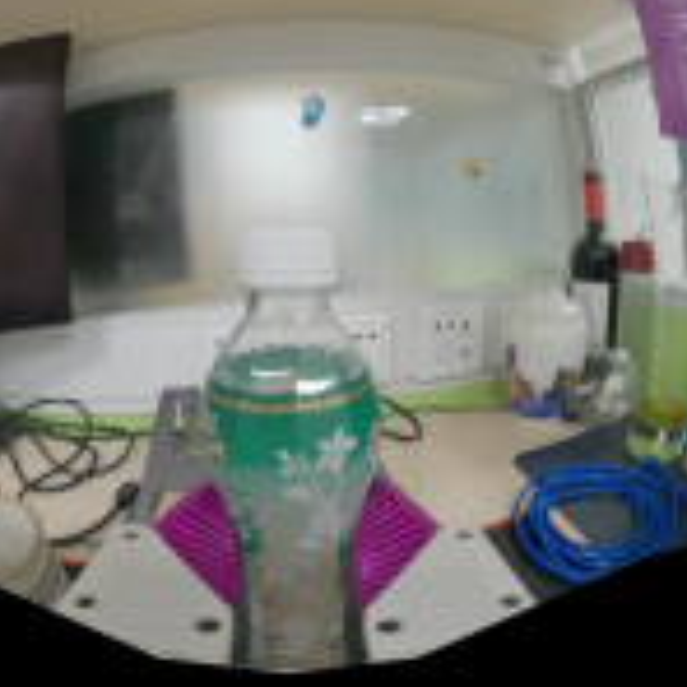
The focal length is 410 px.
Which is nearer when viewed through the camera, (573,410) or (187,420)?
(187,420)

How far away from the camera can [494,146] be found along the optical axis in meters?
0.438

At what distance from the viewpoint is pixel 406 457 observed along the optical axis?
1.279ft

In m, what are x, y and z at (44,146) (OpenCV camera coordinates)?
(-0.285, -0.187, 0.277)

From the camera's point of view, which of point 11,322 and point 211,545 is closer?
point 211,545

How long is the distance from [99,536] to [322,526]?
26.5 cm

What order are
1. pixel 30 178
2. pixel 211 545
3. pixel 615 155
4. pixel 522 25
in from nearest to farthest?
pixel 211 545 → pixel 30 178 → pixel 522 25 → pixel 615 155

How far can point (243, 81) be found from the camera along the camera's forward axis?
37.0cm

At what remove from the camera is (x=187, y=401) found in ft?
1.162

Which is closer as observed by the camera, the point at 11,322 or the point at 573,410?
the point at 11,322

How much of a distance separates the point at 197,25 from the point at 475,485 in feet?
1.772

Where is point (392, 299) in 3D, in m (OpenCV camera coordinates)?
(0.053, -0.047, 0.438)

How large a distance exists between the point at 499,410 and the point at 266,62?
0.481 metres

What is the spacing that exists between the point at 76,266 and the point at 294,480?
0.433 meters

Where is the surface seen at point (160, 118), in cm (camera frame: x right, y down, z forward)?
(-19.7, -24.7, 36.4)

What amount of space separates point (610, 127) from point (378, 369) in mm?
447

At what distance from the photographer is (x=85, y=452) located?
1.202 ft

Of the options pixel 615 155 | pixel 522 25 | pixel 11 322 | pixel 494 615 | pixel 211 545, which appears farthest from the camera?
pixel 615 155

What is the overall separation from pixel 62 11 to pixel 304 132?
0.300m

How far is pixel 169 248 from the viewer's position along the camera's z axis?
1.337ft

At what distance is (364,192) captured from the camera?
42.8 cm

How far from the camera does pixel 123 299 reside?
0.412 m

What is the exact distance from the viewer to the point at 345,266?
1.466 feet
